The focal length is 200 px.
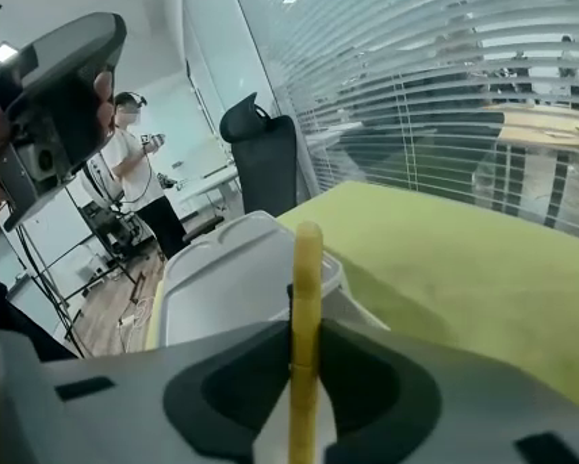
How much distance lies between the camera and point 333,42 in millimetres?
358

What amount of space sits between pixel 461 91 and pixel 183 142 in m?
3.663

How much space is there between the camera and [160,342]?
0.566 ft

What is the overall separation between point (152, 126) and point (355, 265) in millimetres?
3770

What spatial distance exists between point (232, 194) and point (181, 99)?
269.3 centimetres

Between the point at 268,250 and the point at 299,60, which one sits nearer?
the point at 268,250

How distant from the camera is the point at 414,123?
327 mm

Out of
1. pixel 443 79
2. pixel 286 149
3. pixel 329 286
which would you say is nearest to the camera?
pixel 329 286

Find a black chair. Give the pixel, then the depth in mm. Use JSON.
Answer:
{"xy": [265, 154], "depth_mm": 795}

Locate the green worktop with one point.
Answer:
(507, 282)

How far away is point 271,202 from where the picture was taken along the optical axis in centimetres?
89.8

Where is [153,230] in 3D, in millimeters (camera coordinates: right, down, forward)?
(-1161, -1, 1593)

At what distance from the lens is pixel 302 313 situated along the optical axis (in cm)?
10.5

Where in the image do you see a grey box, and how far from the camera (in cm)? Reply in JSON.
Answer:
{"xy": [215, 291], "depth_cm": 21.9}

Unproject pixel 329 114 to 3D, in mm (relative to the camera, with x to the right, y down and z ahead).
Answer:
(113, -344, 535)

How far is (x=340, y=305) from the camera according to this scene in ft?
0.556

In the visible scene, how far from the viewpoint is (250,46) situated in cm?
63.0

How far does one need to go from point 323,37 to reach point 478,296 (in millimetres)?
591

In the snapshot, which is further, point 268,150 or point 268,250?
point 268,150

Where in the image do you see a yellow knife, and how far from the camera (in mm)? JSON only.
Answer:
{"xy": [306, 342], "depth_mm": 101}

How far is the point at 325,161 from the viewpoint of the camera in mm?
700
